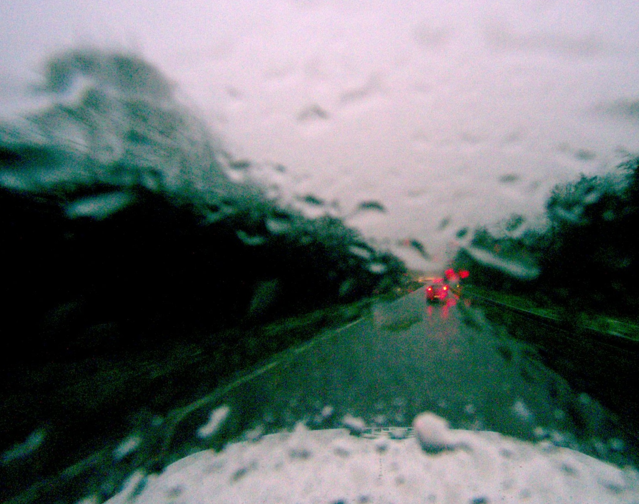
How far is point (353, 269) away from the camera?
45.8 m

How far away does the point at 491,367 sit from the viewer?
6885 millimetres

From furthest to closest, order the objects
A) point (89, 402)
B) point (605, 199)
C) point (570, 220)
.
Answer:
1. point (570, 220)
2. point (605, 199)
3. point (89, 402)

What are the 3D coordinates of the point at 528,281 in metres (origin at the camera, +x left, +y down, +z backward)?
(-24.93, 3.46, -43.89)

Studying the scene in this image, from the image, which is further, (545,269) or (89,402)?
(545,269)

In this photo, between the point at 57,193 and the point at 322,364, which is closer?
the point at 322,364

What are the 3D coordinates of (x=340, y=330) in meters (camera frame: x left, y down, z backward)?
(-0.75, 2.66, -13.33)

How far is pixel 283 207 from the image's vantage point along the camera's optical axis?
3242 cm

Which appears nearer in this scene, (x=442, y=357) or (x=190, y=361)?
(x=442, y=357)

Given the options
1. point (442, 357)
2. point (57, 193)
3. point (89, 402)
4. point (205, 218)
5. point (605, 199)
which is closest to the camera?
point (89, 402)

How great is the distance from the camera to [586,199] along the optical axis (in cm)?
2612

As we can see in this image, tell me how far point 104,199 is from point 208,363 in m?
11.1

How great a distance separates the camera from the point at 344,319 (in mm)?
18300

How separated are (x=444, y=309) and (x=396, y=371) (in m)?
22.9

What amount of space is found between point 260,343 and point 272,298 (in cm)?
1498

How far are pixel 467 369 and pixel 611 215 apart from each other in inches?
941

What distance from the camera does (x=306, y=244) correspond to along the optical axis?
29859 mm

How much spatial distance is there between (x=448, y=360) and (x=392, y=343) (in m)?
2.60

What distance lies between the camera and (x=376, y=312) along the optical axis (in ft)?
70.1

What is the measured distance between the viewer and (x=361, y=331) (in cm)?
1256

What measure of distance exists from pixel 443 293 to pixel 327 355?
2159 centimetres

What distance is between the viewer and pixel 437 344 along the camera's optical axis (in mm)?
9618

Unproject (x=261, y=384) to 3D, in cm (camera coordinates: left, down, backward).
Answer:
(91, 214, -649)
